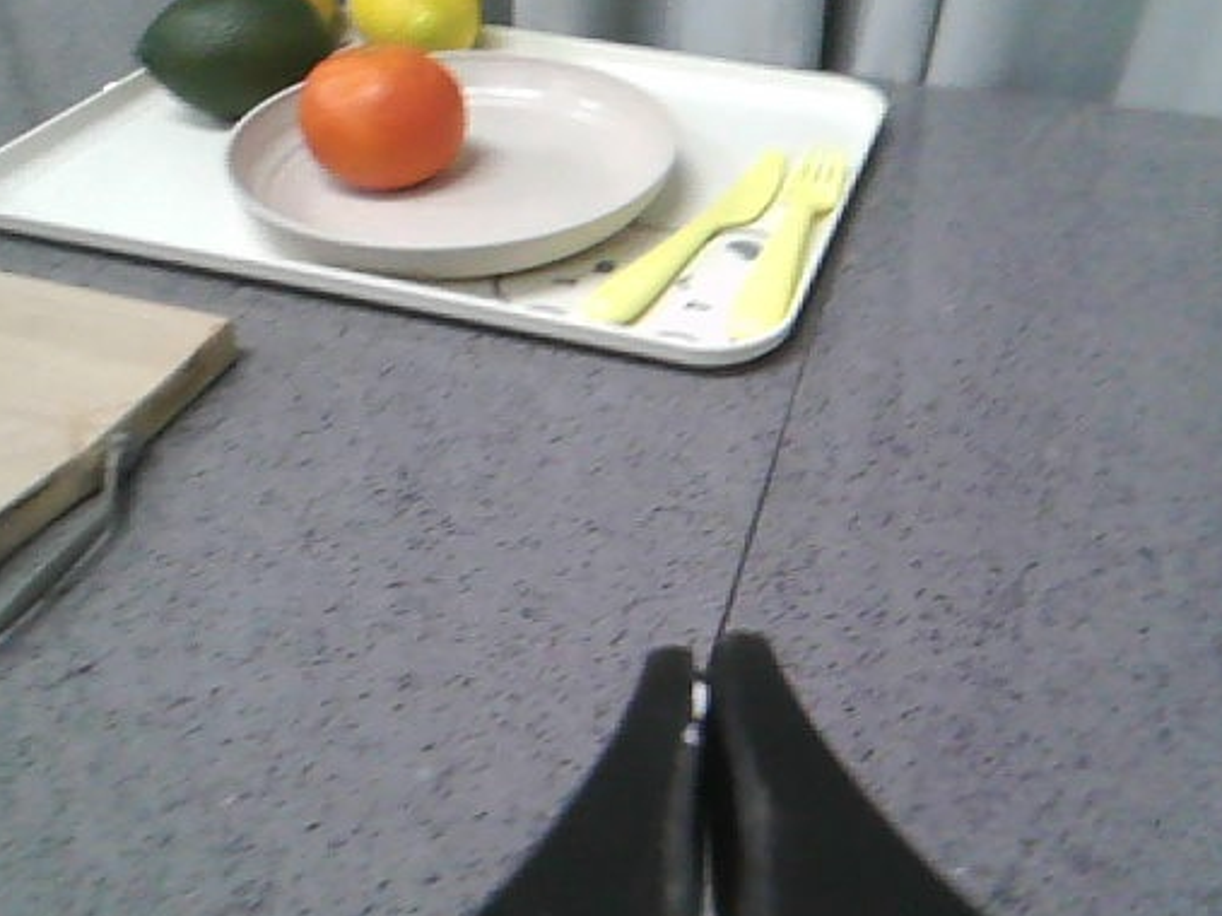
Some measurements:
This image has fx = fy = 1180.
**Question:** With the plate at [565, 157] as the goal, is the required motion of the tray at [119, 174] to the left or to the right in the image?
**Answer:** Right.

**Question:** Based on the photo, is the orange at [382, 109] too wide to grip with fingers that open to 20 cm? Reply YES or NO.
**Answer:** NO.

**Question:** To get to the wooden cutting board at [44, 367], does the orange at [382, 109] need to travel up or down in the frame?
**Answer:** Down.

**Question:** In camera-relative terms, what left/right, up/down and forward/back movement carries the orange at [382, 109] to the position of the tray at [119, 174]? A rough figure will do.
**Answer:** Left by 13 cm, down by 2 cm and forward by 5 cm.

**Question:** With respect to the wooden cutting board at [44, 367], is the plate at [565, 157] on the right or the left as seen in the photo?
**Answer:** Right.

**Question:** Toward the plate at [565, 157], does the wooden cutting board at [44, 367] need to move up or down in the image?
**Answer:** Up.

